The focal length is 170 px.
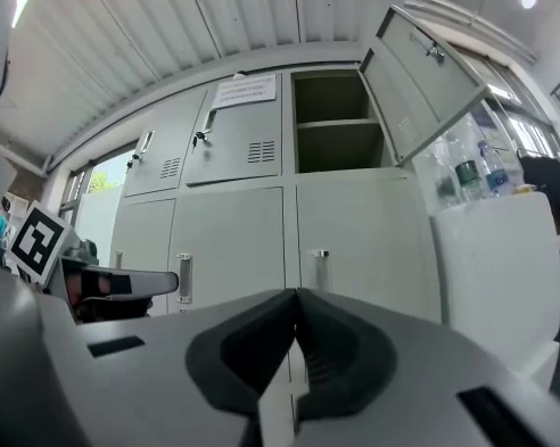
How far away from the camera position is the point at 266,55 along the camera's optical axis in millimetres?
1037

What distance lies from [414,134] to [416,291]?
332 mm

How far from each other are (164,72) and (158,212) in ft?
6.017

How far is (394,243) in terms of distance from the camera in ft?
1.006

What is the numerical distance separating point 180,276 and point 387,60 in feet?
2.540

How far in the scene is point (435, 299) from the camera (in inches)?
10.39

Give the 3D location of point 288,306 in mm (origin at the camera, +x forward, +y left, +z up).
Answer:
(99, -4, -50)

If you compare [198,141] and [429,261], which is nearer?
[429,261]

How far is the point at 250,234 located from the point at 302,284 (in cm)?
14.6

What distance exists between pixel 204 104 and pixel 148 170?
298 millimetres

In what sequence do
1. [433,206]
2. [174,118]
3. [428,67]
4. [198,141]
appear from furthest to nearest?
[174,118] > [198,141] > [433,206] > [428,67]

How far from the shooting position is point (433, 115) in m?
0.218

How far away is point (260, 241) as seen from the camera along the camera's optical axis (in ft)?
1.181

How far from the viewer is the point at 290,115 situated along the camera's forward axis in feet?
1.392

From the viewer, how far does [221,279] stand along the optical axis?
35.5 cm

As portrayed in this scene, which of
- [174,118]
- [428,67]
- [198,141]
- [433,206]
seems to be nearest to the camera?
[428,67]

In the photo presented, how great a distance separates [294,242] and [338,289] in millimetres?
125

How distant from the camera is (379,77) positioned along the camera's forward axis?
35.5cm

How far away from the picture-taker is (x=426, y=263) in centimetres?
28.4

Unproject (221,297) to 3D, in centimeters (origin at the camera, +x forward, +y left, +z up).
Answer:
(34.6, 12.3, -15.6)

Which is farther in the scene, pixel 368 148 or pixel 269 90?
pixel 368 148

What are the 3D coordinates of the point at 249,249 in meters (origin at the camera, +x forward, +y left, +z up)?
(0.360, 0.063, -0.055)
